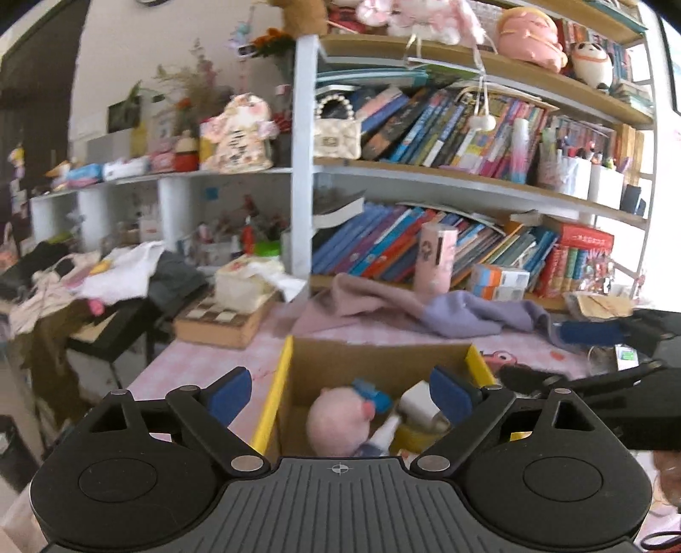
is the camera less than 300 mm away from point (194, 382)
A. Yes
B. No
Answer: B. No
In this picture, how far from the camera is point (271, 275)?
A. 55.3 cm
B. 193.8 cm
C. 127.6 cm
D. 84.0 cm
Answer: A. 55.3 cm
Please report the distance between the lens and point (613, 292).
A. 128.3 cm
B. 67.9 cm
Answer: B. 67.9 cm
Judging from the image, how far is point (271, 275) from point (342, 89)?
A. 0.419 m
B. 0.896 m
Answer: A. 0.419 m
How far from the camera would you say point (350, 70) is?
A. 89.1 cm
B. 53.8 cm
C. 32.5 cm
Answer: B. 53.8 cm
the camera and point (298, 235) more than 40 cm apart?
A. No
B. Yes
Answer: B. Yes
